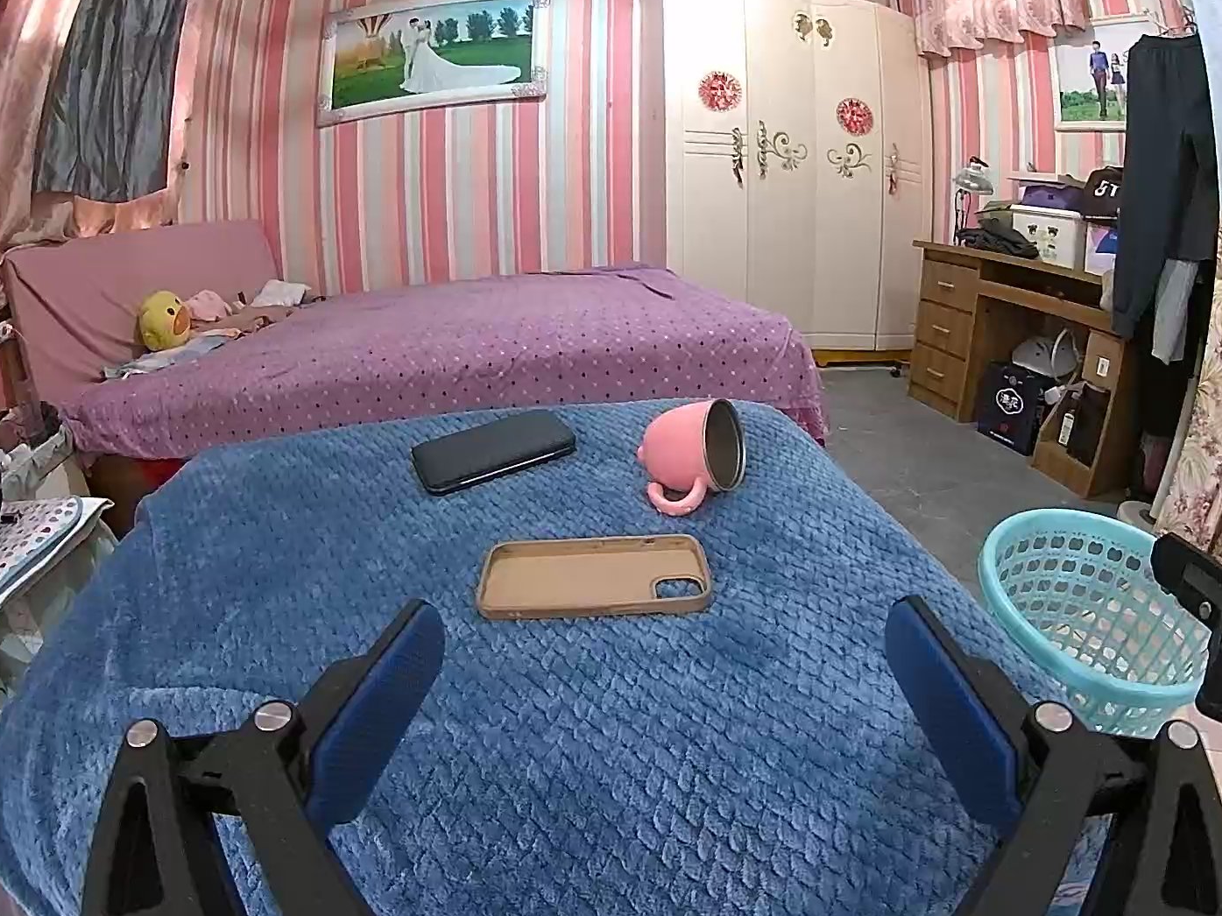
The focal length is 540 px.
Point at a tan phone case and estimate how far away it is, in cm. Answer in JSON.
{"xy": [592, 576], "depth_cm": 35.3}
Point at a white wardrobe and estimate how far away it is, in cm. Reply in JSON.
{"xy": [784, 158], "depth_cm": 234.4}
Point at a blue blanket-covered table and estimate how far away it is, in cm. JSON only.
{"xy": [574, 771], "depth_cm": 21.3}
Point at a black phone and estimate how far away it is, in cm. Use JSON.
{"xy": [493, 451], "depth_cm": 49.4}
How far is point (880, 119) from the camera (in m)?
2.341
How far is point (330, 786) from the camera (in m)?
0.054
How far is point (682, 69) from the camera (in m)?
2.073
